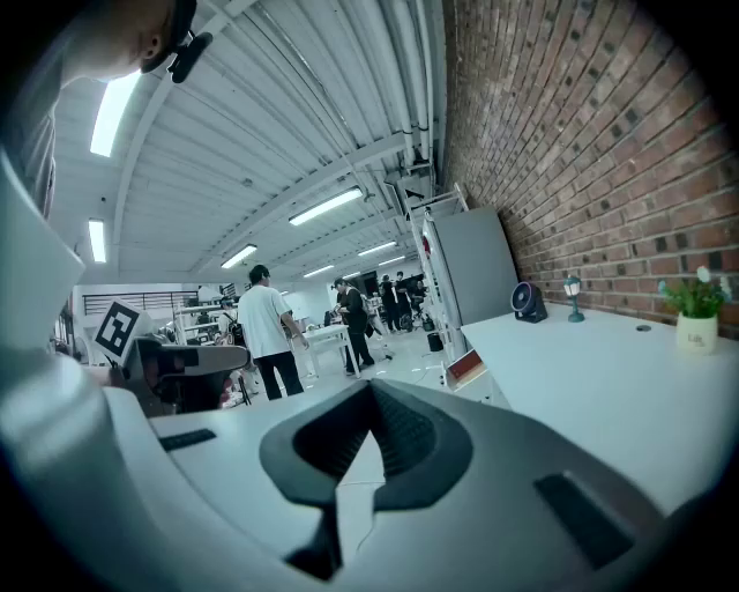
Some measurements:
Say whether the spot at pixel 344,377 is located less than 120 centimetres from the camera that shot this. no
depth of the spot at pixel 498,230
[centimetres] 104.6 centimetres
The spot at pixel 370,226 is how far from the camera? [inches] 148.4 inches
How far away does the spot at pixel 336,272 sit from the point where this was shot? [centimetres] 426.0 centimetres
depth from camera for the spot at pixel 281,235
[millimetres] 3380 millimetres
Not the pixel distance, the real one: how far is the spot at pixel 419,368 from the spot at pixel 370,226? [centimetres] 304.5 centimetres
